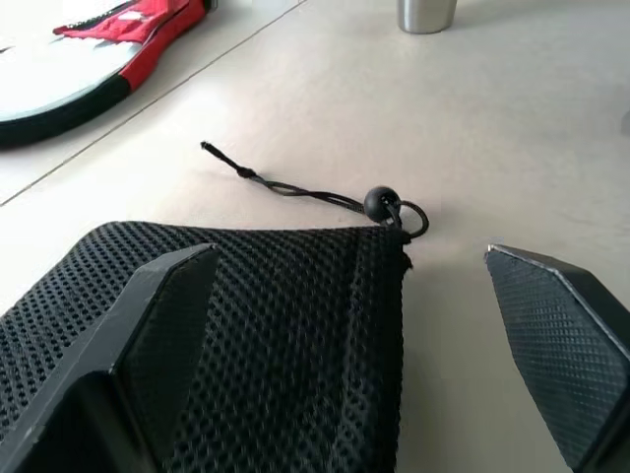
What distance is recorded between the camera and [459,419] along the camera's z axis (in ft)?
0.357

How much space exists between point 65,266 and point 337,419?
5.10 inches

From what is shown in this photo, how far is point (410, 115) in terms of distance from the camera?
23.2 cm

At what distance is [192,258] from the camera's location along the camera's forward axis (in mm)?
86

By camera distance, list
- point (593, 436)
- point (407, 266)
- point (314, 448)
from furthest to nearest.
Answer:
1. point (407, 266)
2. point (314, 448)
3. point (593, 436)

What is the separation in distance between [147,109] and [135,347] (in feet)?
0.943

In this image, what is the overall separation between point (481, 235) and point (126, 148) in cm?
23.1

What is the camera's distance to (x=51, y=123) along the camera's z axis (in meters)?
0.265

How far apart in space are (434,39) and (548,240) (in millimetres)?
214

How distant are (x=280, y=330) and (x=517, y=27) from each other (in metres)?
0.302

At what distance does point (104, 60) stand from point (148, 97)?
0.187ft

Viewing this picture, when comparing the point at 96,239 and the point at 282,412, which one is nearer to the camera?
the point at 282,412

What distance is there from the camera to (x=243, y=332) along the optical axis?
12.2 centimetres

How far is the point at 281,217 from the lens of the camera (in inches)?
7.36

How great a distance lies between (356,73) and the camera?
0.283 m

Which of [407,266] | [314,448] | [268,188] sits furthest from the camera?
[268,188]

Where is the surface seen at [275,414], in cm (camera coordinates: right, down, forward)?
(-1.1, 4.7, 10.4)

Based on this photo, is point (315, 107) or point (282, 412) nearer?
point (282, 412)

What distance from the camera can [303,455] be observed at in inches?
3.79

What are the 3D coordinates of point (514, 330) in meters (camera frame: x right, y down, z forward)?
(0.046, 0.021, 0.088)

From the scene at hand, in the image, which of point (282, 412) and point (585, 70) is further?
point (585, 70)

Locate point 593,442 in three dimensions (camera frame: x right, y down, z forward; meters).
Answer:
(0.045, 0.033, 0.062)

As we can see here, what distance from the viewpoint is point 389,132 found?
0.223 metres
